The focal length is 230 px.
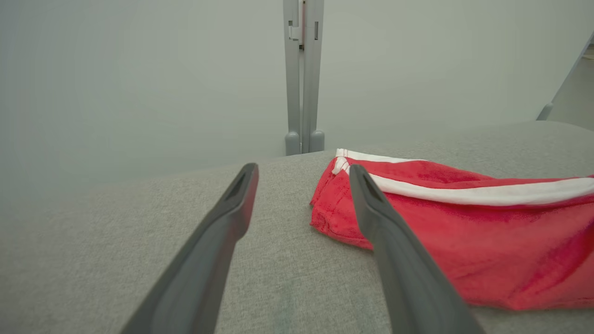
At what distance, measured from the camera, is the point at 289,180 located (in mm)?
271

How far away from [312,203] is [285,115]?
39.1 cm

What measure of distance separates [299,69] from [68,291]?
50.8 cm

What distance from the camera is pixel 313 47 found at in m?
0.494

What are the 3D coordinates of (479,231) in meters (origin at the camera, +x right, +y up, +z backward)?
(0.161, -0.063, -0.196)

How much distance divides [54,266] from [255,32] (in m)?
0.464

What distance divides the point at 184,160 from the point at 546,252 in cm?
63.9

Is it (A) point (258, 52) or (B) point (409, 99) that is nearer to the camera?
(A) point (258, 52)

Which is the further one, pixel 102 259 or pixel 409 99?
pixel 409 99

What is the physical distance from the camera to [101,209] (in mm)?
239

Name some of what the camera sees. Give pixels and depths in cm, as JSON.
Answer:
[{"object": "garment", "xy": [464, 231], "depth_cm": 19.7}, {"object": "grey upright post", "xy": [302, 74], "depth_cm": 53.2}]

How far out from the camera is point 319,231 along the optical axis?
0.206 metres

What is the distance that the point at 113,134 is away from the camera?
19.92 inches

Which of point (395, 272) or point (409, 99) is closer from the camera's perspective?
point (395, 272)

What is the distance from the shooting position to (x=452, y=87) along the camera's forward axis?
0.639 meters

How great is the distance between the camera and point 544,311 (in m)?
0.147

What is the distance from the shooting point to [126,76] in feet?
1.469

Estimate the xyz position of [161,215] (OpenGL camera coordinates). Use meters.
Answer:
(-0.136, -0.057, -0.227)
